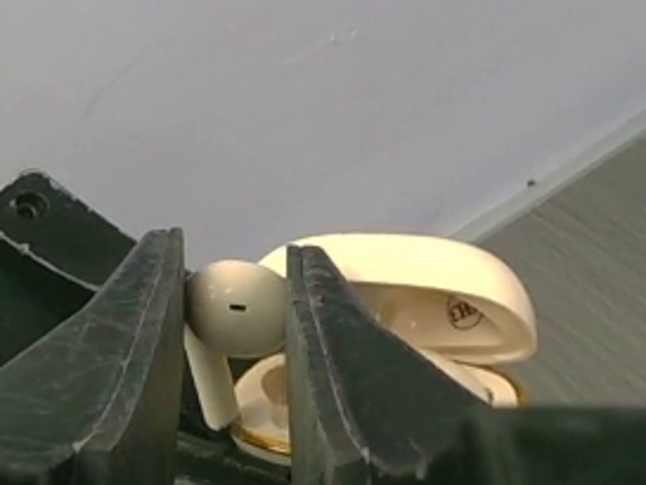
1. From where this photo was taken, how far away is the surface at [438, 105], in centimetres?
71.7cm.
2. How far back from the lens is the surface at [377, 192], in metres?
0.730m.
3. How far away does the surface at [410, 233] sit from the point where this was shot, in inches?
30.1in.
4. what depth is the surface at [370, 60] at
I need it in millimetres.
669mm.
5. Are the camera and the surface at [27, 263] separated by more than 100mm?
Yes.
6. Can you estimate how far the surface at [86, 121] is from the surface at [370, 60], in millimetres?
211mm.
